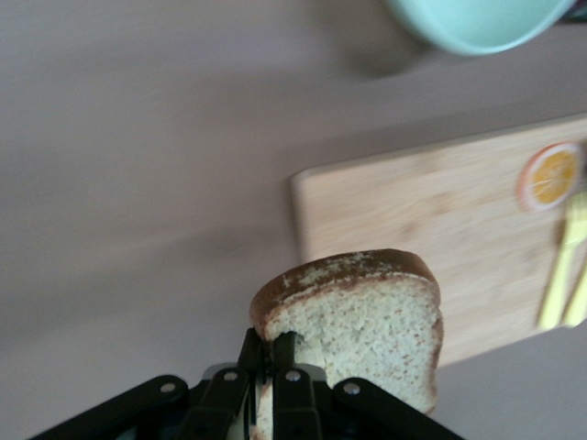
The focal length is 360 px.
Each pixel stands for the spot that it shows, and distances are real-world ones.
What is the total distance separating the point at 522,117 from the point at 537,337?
0.886 ft

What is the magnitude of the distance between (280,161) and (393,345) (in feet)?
0.457

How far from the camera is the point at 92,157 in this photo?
21.6 cm

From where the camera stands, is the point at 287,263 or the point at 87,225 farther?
the point at 287,263

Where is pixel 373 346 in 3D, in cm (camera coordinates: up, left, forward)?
(-5.9, -3.6, 16.5)

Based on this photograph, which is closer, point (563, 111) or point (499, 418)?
point (563, 111)

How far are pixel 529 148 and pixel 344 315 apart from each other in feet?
0.745

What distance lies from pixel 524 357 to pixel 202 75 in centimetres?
45.9

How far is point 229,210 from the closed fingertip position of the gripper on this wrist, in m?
0.117

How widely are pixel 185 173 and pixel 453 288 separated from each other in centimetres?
25.1

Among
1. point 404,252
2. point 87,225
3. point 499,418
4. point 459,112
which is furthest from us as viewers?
point 499,418

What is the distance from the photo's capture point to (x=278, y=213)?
0.262 meters

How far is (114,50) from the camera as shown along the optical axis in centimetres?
19.6

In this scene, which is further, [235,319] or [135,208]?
[235,319]

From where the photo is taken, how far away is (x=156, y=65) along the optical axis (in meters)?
0.204

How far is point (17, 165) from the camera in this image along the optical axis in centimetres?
20.8

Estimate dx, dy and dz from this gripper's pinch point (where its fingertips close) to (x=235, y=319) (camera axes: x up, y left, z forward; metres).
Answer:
(-0.021, 0.039, 0.128)

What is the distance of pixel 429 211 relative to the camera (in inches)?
10.93

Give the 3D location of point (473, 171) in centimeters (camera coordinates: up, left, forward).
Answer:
(3.8, -13.8, 27.3)

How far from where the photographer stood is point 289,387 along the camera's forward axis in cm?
11.2

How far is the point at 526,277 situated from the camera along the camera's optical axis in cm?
34.2

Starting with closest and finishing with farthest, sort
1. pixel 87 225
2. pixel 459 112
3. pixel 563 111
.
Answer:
1. pixel 87 225
2. pixel 459 112
3. pixel 563 111

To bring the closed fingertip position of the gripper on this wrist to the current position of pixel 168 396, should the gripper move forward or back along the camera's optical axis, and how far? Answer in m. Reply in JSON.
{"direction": "back", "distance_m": 0.058}

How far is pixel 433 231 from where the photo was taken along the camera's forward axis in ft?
0.942

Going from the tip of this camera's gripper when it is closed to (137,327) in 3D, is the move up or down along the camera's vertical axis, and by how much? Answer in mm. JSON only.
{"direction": "down", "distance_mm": 22}

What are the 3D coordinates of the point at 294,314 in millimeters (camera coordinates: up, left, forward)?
(-39, 0, 147)

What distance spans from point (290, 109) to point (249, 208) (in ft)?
0.243
